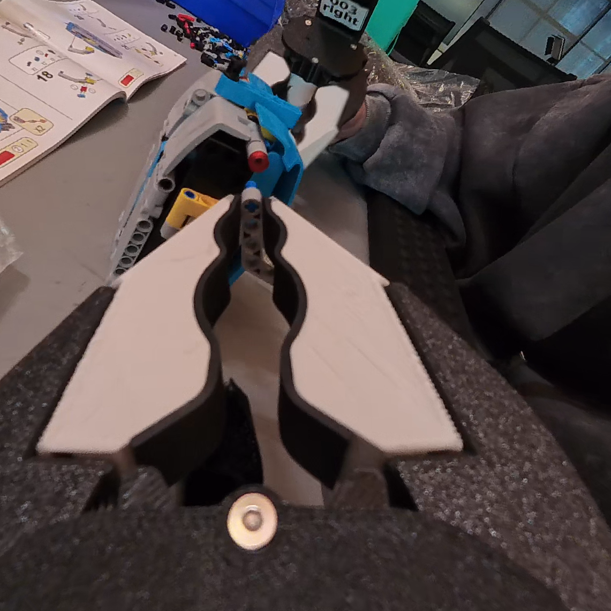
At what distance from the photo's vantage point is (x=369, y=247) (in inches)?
16.78

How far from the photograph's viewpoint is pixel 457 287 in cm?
46.4

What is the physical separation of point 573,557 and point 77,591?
0.057 m

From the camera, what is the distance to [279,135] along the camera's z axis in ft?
0.562

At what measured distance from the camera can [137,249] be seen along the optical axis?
0.176m

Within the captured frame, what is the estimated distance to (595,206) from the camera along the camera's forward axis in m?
0.356

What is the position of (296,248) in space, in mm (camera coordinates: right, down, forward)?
(-3, -16, 107)

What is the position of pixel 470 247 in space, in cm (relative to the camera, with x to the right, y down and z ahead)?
(17.8, -7.3, 49.7)

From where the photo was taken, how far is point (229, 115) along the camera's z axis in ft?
0.522

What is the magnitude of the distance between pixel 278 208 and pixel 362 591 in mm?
93

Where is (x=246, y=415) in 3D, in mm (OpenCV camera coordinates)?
(-31, 50, 220)

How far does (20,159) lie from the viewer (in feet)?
0.737

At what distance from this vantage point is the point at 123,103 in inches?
13.21

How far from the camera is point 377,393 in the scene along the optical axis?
0.076m
